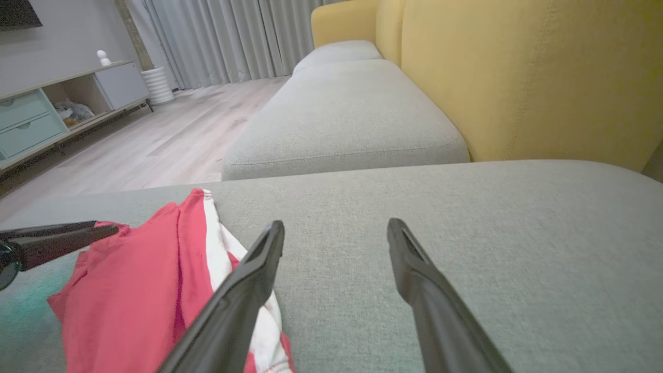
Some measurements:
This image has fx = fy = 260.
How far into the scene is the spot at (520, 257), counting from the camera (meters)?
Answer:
0.220
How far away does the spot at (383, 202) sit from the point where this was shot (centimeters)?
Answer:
30.4
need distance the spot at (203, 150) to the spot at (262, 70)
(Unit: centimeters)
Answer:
230.9
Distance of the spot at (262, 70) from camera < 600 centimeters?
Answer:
Yep.
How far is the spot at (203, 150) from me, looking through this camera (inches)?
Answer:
61.9
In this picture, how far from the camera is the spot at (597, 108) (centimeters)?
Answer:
39.4
